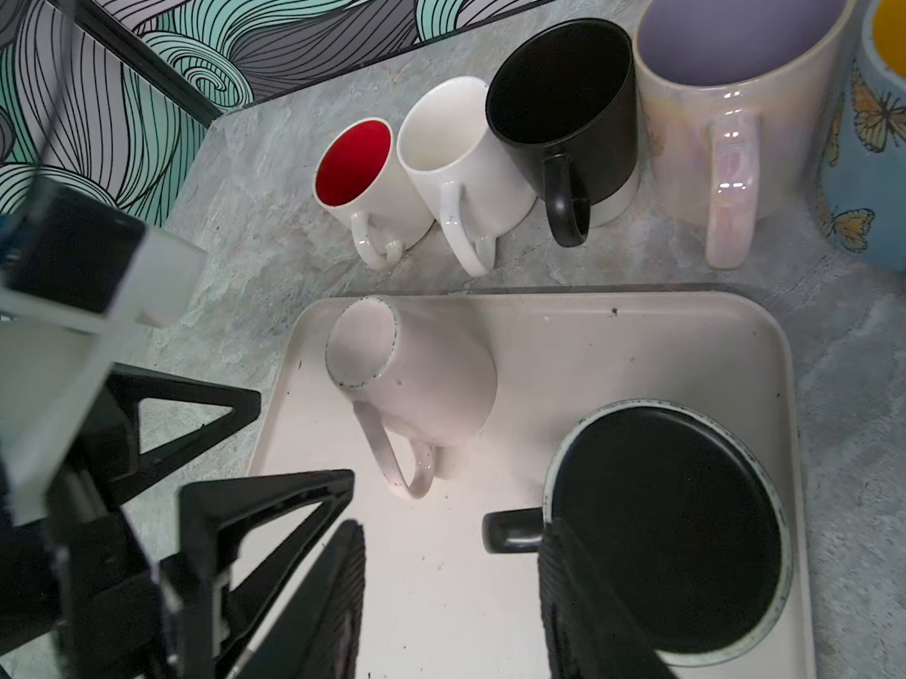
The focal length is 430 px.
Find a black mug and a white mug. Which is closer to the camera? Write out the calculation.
Black mug: at (562, 94), depth ≈ 29.7 cm
White mug: at (412, 369), depth ≈ 24.2 cm
Depths: 24.2 < 29.7
Closer: white mug
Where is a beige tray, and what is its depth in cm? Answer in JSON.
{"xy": [695, 348], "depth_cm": 25.4}
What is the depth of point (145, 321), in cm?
14.5
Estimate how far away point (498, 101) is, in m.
0.279
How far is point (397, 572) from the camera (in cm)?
28.8
